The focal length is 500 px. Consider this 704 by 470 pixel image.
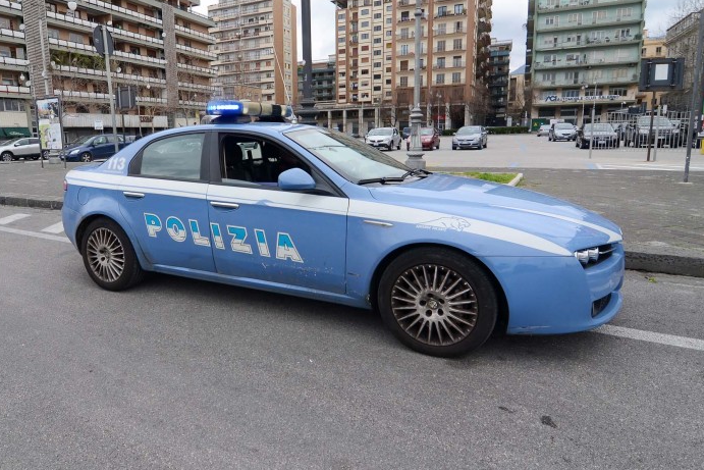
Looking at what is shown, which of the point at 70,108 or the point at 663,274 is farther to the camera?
the point at 70,108

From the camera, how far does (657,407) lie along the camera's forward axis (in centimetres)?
257

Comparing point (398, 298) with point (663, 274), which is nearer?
point (398, 298)

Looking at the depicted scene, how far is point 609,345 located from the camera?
3.28 metres

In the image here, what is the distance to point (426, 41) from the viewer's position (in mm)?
77197

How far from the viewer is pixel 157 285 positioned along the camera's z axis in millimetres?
4634

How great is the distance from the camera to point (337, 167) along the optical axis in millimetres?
3552

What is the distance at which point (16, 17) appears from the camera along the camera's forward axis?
47969 mm

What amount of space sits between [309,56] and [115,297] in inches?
190

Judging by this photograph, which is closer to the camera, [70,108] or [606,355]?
[606,355]

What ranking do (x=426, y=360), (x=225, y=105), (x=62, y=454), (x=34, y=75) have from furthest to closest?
(x=34, y=75) > (x=225, y=105) > (x=426, y=360) > (x=62, y=454)

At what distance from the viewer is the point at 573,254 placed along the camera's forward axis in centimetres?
285

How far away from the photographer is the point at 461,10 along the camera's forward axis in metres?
75.6

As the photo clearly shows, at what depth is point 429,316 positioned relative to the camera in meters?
3.14

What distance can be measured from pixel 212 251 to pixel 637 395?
297 cm

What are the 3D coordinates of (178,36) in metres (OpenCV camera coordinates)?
(-23.51, -26.97, 66.93)

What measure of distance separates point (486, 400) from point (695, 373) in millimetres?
1292

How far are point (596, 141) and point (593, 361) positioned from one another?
85.9 feet

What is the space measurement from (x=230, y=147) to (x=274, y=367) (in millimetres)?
1812

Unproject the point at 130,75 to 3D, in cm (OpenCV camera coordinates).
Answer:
(-2609, -1875, 5817)

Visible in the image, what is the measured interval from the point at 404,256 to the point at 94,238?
2990 millimetres

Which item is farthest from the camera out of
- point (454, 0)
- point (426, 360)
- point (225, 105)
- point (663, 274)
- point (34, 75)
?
point (454, 0)

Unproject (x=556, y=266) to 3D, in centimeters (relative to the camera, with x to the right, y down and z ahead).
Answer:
(116, 18, 283)
